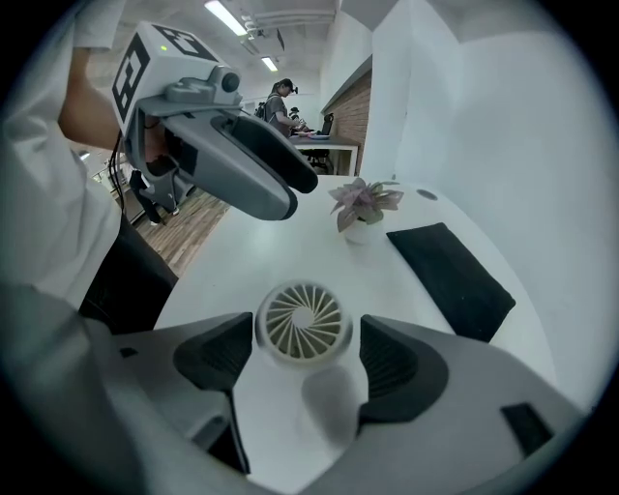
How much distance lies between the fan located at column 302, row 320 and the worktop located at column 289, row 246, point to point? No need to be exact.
13 cm
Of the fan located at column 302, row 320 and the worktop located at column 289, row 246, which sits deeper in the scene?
The worktop
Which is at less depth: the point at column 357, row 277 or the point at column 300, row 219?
The point at column 357, row 277
